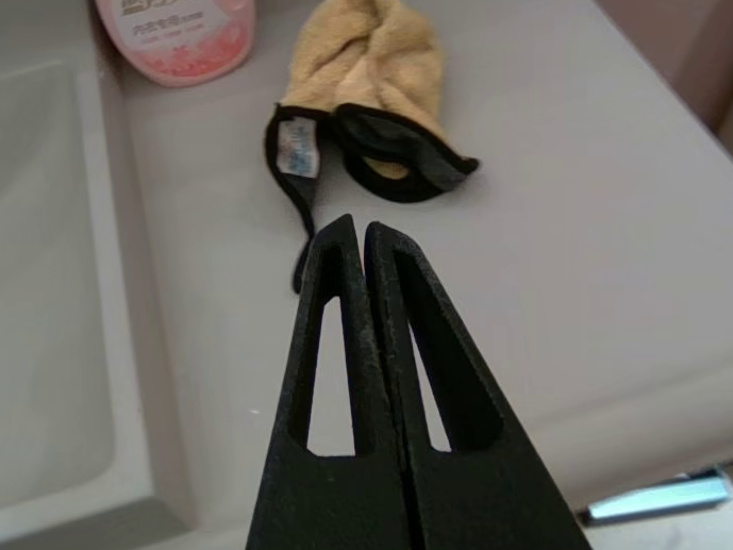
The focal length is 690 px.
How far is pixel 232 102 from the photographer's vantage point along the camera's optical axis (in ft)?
1.702

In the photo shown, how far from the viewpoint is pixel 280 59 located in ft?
1.782

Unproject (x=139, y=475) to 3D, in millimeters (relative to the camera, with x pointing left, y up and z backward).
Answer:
(103, -90, -303)

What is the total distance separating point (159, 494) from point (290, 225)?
20.2cm

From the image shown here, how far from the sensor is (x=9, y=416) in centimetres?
43.0

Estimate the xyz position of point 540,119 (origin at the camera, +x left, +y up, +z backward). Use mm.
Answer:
(-120, 108, -483)

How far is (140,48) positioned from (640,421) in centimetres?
41.7

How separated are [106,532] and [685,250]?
0.352 meters

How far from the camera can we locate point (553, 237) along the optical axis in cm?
42.9

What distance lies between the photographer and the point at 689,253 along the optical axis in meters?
0.415

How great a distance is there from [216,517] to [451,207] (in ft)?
0.775

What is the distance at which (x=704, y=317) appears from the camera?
0.392 metres

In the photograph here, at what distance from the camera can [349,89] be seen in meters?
0.424

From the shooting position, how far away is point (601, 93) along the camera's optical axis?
0.490 meters

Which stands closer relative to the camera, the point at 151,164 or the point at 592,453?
the point at 592,453

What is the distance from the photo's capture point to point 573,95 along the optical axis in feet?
1.614

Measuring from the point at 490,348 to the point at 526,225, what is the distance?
90 mm

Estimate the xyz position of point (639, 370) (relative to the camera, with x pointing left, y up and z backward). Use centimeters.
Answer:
(-14.5, -5.1, -37.7)

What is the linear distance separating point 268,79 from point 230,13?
2.21 inches
